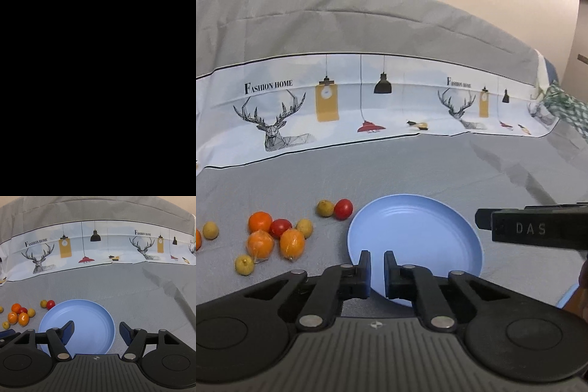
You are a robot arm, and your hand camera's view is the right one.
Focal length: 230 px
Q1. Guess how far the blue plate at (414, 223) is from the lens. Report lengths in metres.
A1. 0.369 metres.

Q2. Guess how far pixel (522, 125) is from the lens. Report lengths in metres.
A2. 0.933 metres.

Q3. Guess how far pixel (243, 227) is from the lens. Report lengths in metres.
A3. 0.298 metres.

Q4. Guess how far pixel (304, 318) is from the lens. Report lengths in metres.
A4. 0.059 metres.

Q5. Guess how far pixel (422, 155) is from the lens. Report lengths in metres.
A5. 0.535 metres.

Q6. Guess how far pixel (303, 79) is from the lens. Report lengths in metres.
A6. 0.501 metres.

